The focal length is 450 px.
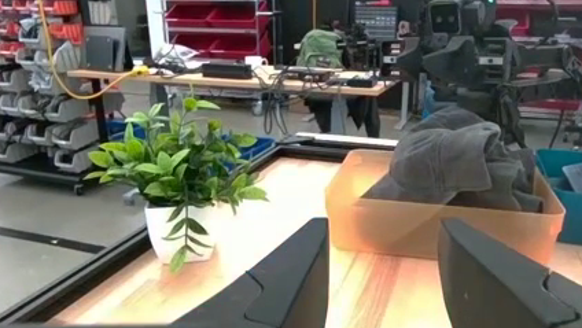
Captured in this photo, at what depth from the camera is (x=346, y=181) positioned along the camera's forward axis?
564 millimetres

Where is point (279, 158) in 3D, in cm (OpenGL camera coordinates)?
(-1.9, 1.0, -83.1)

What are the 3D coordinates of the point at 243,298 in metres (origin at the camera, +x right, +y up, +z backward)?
(-0.007, -0.020, -0.069)

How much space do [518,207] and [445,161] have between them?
0.089m

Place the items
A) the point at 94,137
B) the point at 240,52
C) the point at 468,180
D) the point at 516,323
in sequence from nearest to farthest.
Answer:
1. the point at 516,323
2. the point at 468,180
3. the point at 94,137
4. the point at 240,52

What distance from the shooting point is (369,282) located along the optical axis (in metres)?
0.436

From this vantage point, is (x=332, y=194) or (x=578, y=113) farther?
(x=578, y=113)

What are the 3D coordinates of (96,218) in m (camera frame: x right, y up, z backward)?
(-1.094, -0.313, -2.674)

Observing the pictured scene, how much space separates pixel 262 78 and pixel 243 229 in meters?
1.781

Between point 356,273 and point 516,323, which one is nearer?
point 516,323

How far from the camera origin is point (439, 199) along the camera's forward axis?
0.452m

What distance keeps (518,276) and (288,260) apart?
1.56 inches

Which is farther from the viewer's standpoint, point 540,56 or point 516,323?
point 540,56

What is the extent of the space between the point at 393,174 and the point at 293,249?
42.7 cm

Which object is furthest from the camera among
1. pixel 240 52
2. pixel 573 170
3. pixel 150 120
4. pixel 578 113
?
pixel 240 52

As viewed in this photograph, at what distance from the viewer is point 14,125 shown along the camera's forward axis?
122.41 inches

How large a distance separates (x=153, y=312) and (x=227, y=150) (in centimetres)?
17.0

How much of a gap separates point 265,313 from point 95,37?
2.940m

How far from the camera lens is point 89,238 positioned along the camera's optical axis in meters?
2.453

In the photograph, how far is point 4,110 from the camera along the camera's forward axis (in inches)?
120.50

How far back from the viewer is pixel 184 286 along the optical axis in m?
0.446

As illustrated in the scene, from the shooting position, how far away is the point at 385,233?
47.8 centimetres

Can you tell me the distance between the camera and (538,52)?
0.663 metres
